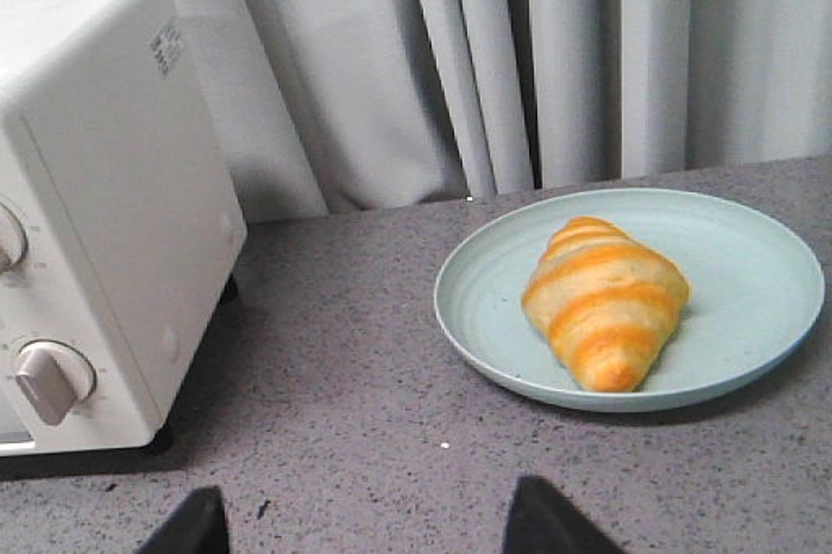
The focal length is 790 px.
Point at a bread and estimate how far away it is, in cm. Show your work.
Location: (606, 298)
Edges: (536, 268), (662, 346)
Size in pixels = √((662 - 536)² + (346 - 268)²) = 148 px
Physical size ≈ 7.9 cm
Distance = focal length × physical size / size in pixels = 790 × 7.9 / 148 = 42.2 cm
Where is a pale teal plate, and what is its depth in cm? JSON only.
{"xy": [754, 276], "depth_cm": 44.8}
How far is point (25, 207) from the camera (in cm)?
32.6
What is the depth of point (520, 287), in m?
0.493
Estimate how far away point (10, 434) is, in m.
0.408
